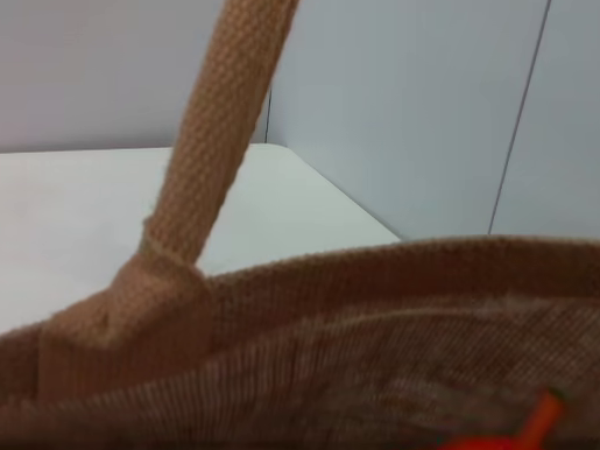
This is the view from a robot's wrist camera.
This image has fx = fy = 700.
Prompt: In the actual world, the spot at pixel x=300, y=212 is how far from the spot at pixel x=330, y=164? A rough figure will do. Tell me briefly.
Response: Roughly 4 in.

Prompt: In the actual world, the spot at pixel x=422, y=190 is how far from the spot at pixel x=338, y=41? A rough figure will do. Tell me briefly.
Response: Roughly 8 in.

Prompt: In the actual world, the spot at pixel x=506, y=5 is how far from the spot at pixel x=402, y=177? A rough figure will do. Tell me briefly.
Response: Roughly 7 in.

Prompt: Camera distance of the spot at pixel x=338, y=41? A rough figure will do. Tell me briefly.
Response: 28 in.

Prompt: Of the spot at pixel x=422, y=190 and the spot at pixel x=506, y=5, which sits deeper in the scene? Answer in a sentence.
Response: That would be the spot at pixel x=422, y=190.

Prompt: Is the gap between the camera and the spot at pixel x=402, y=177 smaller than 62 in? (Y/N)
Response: Y

